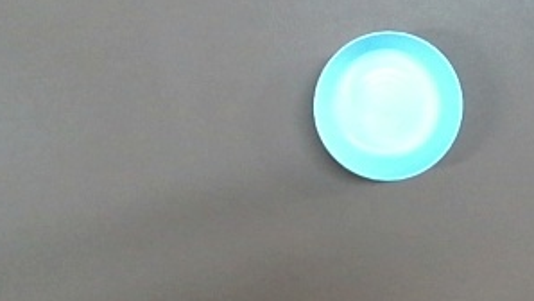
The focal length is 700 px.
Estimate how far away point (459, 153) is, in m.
0.612
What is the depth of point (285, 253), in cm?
62.9
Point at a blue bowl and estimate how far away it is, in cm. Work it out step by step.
Position in the image: (389, 92)
Opposite edges: (314, 106), (461, 106)
Size in pixels = 461 − 314 = 147 px
Physical size ≈ 12.3 cm
Distance = focal length × physical size ÷ size in pixels = 700 × 12.3 ÷ 147 = 58.6 cm
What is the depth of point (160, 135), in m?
0.610
